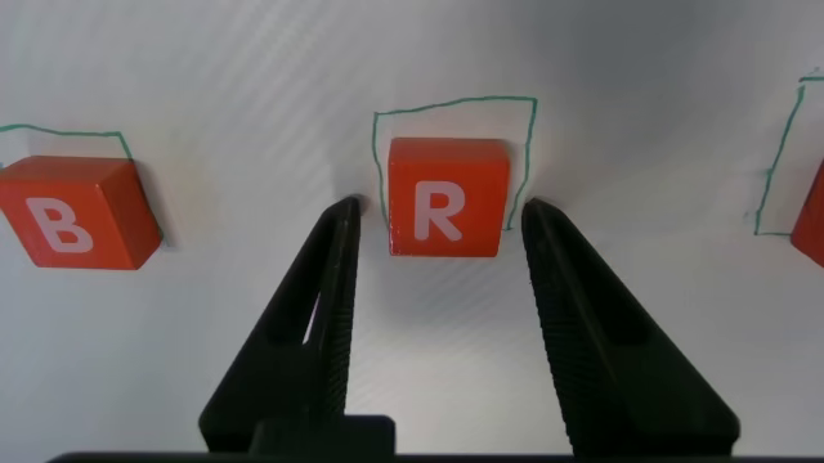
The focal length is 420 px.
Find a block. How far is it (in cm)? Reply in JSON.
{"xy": [72, 199], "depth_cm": 10.7}
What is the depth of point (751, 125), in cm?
10.7
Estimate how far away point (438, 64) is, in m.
0.101
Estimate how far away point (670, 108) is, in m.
0.105
